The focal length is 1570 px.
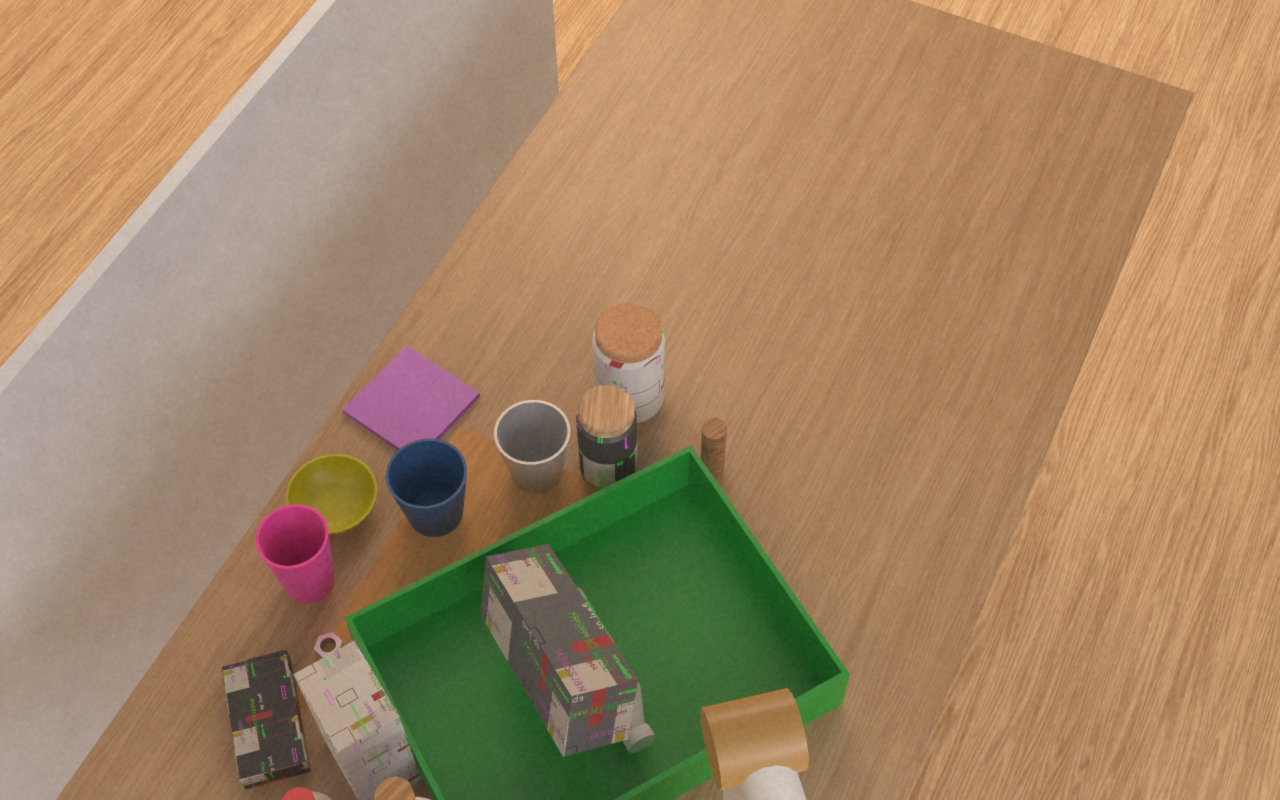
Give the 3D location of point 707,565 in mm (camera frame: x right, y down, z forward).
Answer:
(71, 175, 1668)

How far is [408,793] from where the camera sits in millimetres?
1229

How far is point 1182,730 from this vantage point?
7.575 feet

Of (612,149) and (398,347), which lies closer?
(398,347)

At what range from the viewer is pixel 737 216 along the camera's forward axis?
193.3 centimetres

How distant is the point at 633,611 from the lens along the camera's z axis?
1639 mm

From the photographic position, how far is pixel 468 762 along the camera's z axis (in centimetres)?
155.1

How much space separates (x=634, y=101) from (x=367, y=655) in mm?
851

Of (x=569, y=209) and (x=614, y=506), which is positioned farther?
(x=569, y=209)

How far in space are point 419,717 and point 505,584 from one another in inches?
7.46

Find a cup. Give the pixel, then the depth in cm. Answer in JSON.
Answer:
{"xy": [428, 485], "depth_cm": 171.1}

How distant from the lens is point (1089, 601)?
7.950 ft

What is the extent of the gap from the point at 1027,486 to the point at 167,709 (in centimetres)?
93.6

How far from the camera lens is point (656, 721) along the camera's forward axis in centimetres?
157.3

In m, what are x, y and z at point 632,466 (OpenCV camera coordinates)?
(-0.008, 0.072, 1.696)

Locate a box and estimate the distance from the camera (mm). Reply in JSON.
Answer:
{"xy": [357, 721], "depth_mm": 1404}

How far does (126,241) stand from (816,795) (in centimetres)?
92.2

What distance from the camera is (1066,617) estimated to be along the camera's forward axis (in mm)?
2409

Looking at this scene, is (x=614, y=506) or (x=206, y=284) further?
(x=206, y=284)
